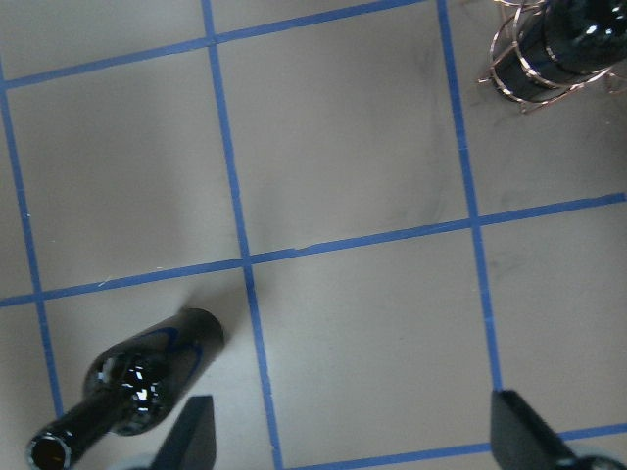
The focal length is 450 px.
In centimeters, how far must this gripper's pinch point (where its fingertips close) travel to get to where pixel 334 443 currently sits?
37.2

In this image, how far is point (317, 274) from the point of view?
48.3 cm

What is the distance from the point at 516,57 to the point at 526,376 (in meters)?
0.317

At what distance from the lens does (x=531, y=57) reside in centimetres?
34.9

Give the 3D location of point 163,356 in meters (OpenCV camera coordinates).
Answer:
(-0.122, 0.097, 0.353)

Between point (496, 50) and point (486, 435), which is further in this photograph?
point (486, 435)

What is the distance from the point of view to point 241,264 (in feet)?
1.604

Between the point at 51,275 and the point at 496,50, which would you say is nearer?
the point at 496,50

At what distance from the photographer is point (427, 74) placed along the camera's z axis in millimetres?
466

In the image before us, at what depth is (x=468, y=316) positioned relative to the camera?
47.4 cm

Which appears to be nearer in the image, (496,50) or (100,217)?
(496,50)

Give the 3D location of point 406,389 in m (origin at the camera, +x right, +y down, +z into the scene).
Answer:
(0.092, 0.168, 0.482)

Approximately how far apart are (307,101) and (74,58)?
0.260 meters

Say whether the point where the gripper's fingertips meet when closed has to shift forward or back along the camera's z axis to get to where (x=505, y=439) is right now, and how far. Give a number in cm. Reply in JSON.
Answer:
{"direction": "back", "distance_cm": 2.5}

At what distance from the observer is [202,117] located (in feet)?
1.590

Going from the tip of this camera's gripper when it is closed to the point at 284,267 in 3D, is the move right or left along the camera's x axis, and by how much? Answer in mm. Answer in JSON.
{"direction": "left", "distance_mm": 48}

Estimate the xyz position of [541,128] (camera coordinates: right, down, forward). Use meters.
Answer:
(0.226, -0.105, 0.461)

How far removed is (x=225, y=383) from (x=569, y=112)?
1.508 feet

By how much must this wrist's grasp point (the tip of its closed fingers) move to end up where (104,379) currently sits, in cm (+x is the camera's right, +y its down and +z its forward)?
(-16.7, 4.7, 17.0)

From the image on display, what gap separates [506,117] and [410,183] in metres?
0.117

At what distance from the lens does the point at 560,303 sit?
1.533 feet

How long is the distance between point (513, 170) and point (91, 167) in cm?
45.1

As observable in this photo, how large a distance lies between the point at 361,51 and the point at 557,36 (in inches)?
8.07

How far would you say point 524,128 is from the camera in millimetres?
462

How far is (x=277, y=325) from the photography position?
489 mm
